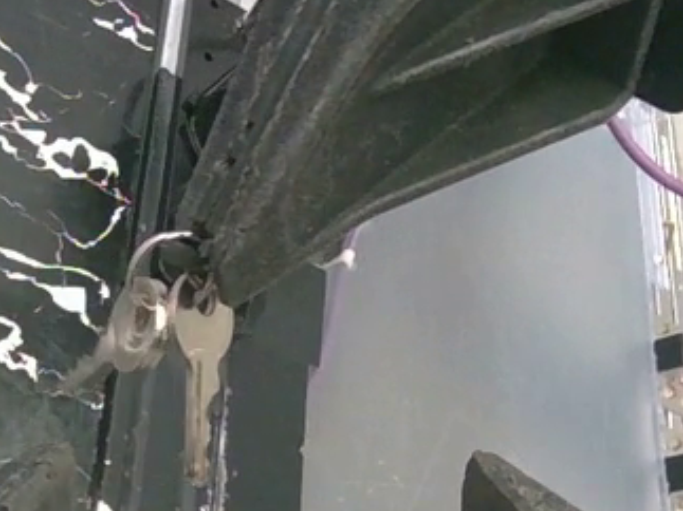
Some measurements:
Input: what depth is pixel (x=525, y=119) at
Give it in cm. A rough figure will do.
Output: 16 cm.
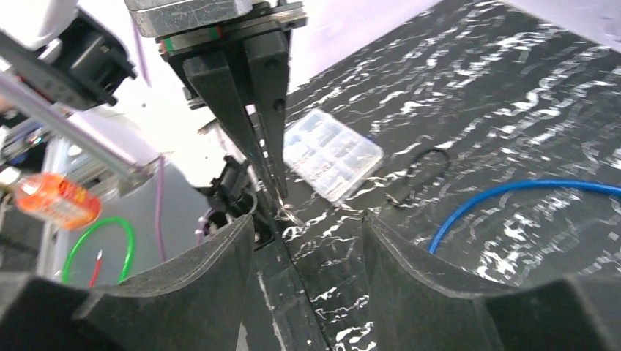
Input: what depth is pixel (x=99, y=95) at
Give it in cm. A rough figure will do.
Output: 37 cm.
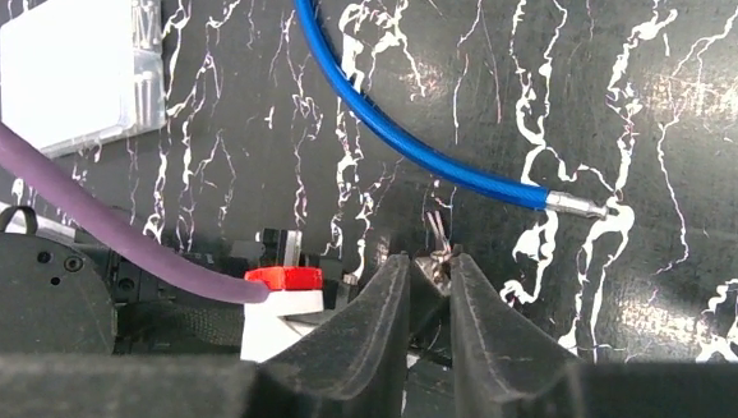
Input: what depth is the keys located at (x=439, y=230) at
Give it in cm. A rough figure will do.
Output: 34 cm.
